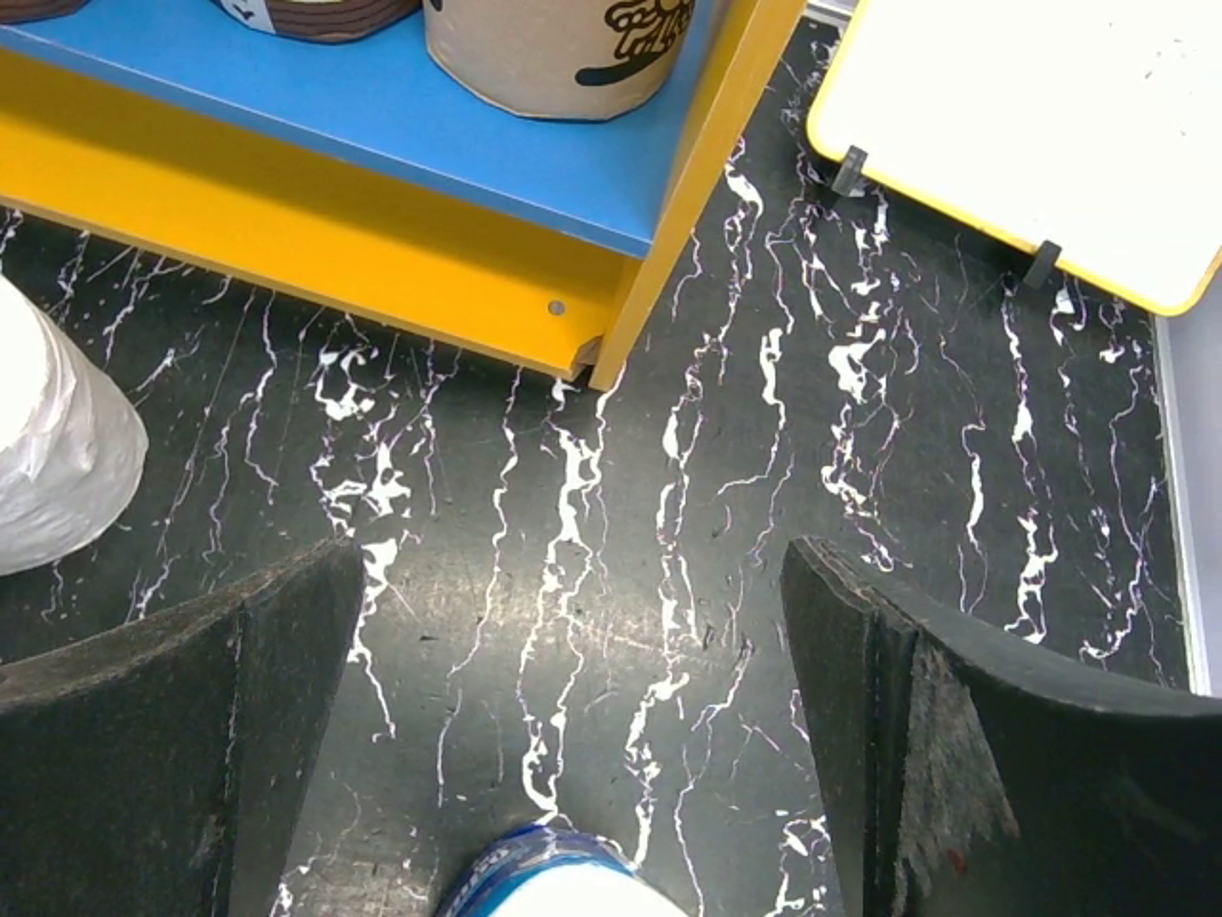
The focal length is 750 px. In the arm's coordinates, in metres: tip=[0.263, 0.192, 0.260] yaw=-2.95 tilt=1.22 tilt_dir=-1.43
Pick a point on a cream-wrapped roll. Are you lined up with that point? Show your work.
Cream-wrapped roll: at (73, 444)
Where the gripper would land if lowered vertically: (511, 656)
Error right in the picture ≈ -0.181 m
Error up in the picture ≈ 0.074 m
Picture right, in the arm's axes = (cos(yaw), sin(yaw)) = (cos(-2.95), sin(-2.95)) = (-0.982, -0.190)
Picture up, in the arm's axes = (-sin(yaw), cos(yaw)) = (0.190, -0.982)
Move = error right · picture right + error up · picture up = -0.181 · (-0.982, -0.190) + 0.074 · (0.190, -0.982) = (0.192, -0.038) m
Target = tip + move = (0.263, 0.192) + (0.192, -0.038) = (0.455, 0.154) m
Distance to move = √(0.192² + (-0.038)²) = 0.196 m
Lined up (within 0.02 m)? 0.196 ≥ 0.02, so no
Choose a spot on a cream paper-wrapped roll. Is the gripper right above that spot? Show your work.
Cream paper-wrapped roll: at (545, 58)
Where the gripper would land if lowered vertically: (511, 656)
Error right in the picture ≈ -0.004 m
Error up in the picture ≈ 0.195 m
Picture right, in the arm's axes = (cos(yaw), sin(yaw)) = (cos(-2.95), sin(-2.95)) = (-0.982, -0.190)
Picture up, in the arm's axes = (-sin(yaw), cos(yaw)) = (0.190, -0.982)
Move = error right · picture right + error up · picture up = -0.004 · (-0.982, -0.190) + 0.195 · (0.190, -0.982) = (0.041, -0.191) m
Target = tip + move = (0.263, 0.192) + (0.041, -0.191) = (0.304, 0.001) m
Distance to move = √(0.041² + (-0.191)²) = 0.195 m
Lined up (within 0.02 m)? 0.195 ≥ 0.02, so no
